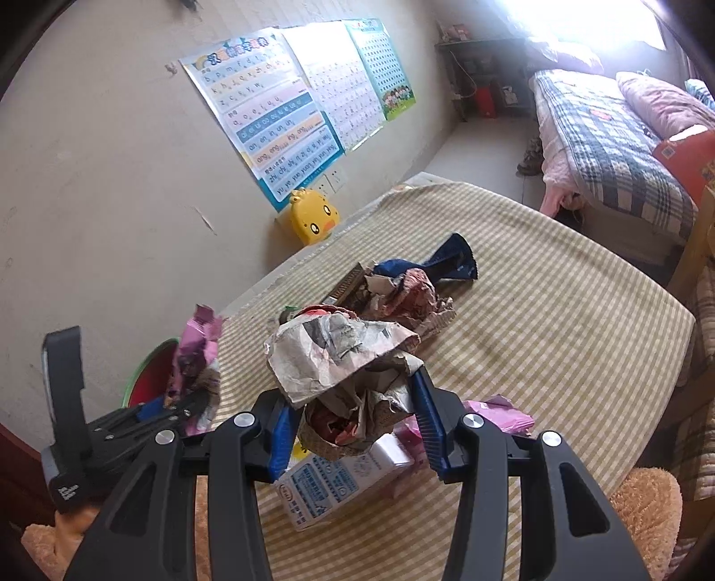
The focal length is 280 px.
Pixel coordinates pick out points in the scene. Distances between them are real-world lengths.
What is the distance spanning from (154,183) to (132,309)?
0.304 metres

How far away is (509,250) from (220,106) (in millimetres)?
761

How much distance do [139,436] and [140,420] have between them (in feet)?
0.252

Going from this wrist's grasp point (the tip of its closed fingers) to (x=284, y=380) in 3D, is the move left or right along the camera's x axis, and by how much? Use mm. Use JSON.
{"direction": "left", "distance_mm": 27}

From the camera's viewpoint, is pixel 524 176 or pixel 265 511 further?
pixel 524 176

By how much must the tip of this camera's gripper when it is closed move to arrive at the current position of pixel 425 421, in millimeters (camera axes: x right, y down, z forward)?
(22, 5, -42)

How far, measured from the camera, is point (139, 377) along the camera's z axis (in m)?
0.413

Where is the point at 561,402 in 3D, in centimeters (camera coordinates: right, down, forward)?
(17.5, 8.6, 17.8)

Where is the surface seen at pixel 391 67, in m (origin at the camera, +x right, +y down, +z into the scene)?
(0.175, -1.219, 1.033)

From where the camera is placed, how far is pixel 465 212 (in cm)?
37.1

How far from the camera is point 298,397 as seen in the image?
3.50 inches

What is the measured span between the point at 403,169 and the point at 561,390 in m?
1.338

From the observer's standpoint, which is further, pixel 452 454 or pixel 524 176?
pixel 524 176

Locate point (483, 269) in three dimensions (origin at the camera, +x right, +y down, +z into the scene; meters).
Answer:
(0.148, -0.038, 0.300)

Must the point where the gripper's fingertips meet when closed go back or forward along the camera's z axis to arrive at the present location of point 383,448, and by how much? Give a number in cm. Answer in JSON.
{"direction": "forward", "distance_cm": 3.3}

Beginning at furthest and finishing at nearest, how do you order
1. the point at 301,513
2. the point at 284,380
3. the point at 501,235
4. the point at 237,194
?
the point at 237,194 > the point at 501,235 > the point at 301,513 > the point at 284,380

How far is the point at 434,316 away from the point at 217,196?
0.645m

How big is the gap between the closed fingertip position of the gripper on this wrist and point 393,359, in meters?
0.028

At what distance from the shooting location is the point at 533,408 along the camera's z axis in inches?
7.38

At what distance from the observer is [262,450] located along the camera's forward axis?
68 millimetres

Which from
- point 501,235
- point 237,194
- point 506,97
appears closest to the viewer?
point 501,235

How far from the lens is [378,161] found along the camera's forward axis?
111.9 centimetres

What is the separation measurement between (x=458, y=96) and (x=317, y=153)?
66.32 inches

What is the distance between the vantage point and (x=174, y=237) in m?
0.551

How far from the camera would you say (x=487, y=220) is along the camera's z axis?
0.347 meters

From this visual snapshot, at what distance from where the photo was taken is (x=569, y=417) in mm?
166

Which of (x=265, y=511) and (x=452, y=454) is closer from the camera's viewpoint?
(x=452, y=454)
